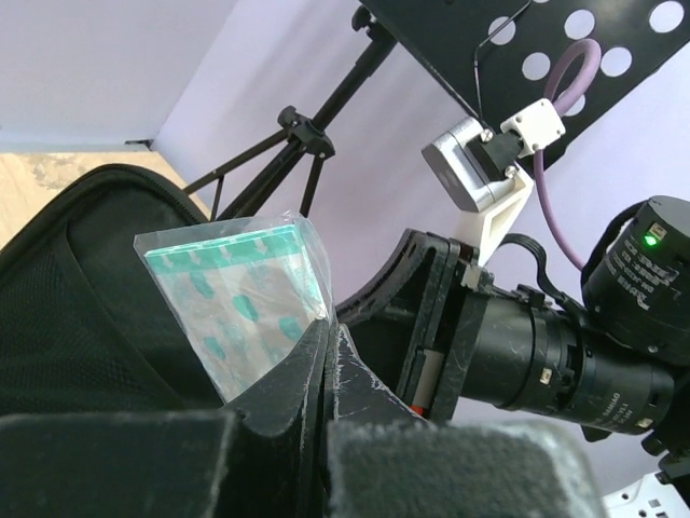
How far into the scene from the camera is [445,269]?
0.186 m

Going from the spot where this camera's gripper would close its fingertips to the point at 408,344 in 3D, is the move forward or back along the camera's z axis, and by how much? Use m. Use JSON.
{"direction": "forward", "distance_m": 0.044}

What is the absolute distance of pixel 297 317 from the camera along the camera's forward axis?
14.8 cm

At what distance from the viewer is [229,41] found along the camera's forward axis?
2.299 feet

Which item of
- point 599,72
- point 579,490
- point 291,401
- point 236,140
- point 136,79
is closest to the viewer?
point 579,490

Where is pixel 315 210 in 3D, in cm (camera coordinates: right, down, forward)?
(-6.3, -8.8, 72.1)

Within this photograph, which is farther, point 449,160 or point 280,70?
point 280,70

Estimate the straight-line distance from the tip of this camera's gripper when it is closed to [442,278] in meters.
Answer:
0.064

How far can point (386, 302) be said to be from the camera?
190 millimetres

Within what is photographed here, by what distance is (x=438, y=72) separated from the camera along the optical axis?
14.31 inches

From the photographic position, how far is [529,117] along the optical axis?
0.187m

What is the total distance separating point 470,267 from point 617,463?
0.638m

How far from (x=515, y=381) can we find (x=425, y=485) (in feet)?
0.610

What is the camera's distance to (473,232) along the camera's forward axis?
200 mm

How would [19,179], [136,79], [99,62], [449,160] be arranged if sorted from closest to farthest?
[449,160] → [19,179] → [99,62] → [136,79]

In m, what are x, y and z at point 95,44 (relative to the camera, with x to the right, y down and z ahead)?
(-0.345, -0.293, 0.559)

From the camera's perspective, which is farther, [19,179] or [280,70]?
[280,70]

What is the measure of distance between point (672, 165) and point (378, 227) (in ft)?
1.328

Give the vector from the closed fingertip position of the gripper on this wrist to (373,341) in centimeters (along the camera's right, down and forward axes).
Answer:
(1.8, 1.2, 4.9)

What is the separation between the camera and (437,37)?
1.187 ft

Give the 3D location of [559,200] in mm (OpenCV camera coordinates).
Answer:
(293, -88, 591)

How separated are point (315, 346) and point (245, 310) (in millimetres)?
41

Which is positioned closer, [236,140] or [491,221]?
[491,221]

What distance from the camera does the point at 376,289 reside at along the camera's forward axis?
0.683 feet

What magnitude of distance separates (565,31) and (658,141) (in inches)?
11.28

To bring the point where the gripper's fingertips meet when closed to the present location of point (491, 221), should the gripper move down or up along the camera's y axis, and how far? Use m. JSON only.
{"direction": "up", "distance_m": 0.043}

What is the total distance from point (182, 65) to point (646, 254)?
29.48 inches
